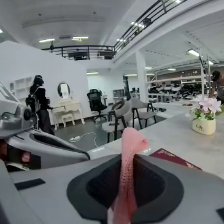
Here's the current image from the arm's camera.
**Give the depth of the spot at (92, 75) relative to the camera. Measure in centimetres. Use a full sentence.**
The distance between the lens and the spot at (92, 75) is 478 centimetres.

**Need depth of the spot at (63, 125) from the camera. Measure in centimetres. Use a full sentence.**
Along the camera's viewing axis, the spot at (63, 125) is 322 centimetres out.

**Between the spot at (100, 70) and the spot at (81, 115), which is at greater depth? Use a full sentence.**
Comparing how far the spot at (100, 70) and the spot at (81, 115) are from the camera, the farther is the spot at (100, 70).

